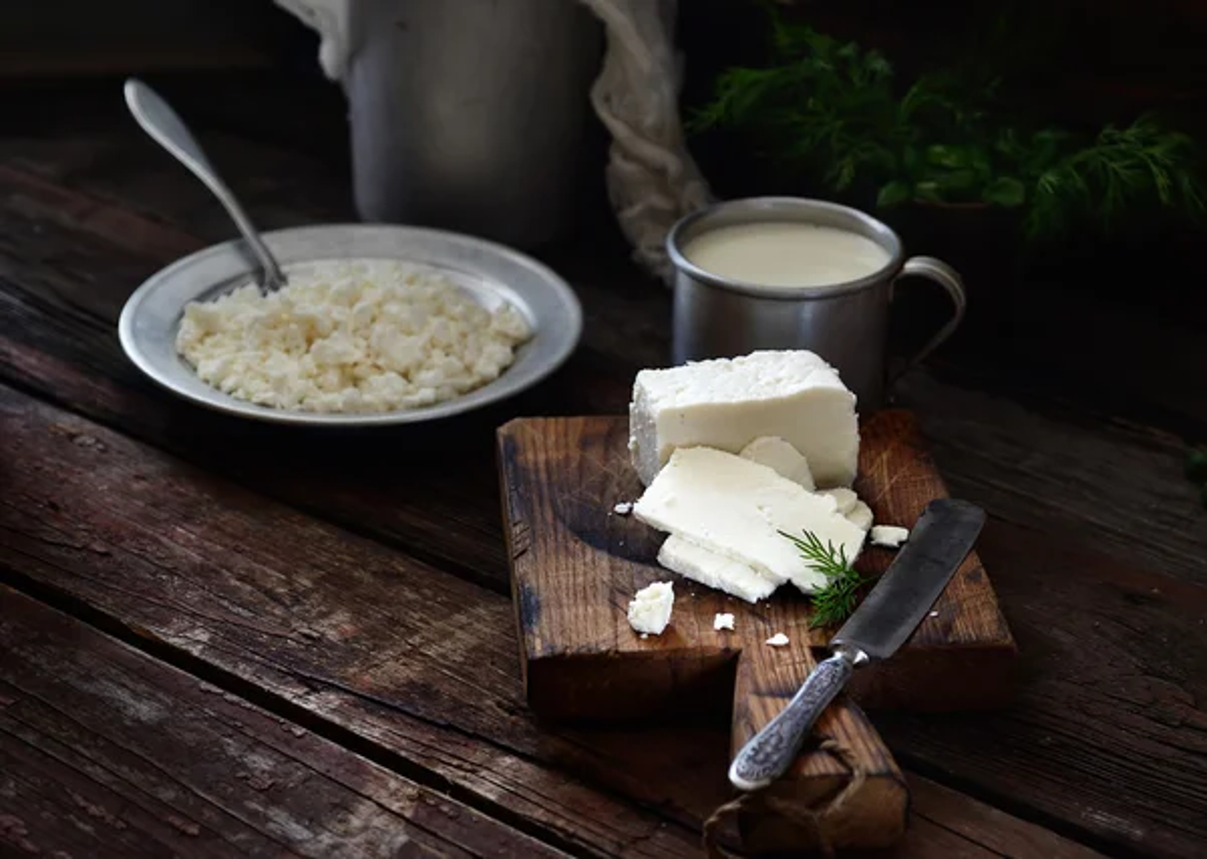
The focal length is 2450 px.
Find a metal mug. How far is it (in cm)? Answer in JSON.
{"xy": [803, 306], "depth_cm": 109.0}
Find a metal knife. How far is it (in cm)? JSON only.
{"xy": [868, 634], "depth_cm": 94.0}
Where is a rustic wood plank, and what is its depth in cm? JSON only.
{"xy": [693, 656], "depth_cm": 94.7}
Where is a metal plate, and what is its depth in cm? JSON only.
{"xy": [353, 244], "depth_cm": 127.6}
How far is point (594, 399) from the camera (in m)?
1.203
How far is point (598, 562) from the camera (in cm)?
100.1
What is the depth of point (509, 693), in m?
0.983
